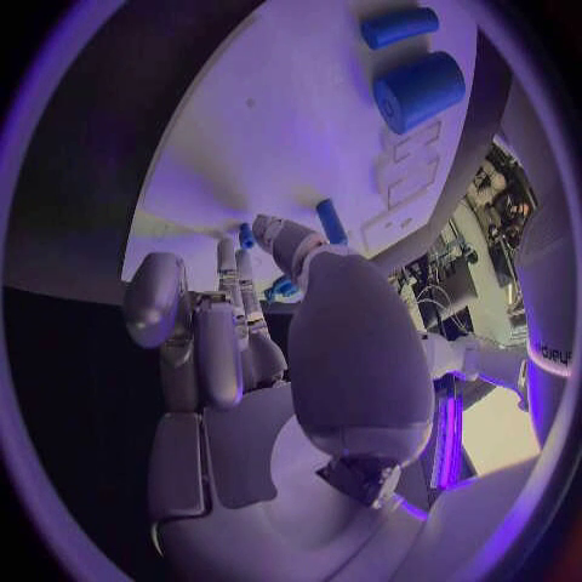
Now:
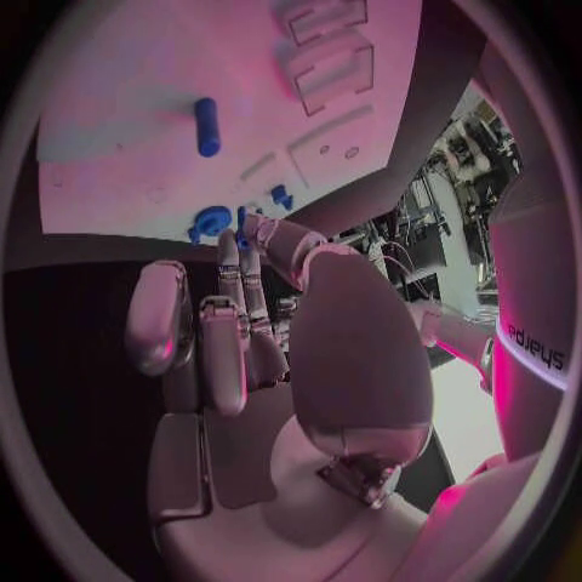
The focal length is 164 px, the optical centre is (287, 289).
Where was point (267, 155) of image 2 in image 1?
[347, 233]
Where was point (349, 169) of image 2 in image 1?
[401, 233]
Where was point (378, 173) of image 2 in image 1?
[421, 230]
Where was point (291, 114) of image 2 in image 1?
[373, 203]
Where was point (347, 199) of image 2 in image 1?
[392, 255]
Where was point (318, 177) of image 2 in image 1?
[377, 244]
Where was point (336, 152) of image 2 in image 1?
[396, 224]
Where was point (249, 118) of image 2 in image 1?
[345, 207]
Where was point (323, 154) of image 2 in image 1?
[386, 228]
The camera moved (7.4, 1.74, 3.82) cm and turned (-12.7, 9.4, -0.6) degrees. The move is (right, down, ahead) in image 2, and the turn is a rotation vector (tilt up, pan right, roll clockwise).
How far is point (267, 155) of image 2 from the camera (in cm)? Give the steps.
Same point in image 1: (347, 233)
Lens distortion: too large to triangulate
Depth by eye ~ 16.9 cm
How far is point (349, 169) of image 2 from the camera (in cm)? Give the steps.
Same point in image 1: (401, 233)
Lens distortion: too large to triangulate
Depth by eye ~ 24.0 cm
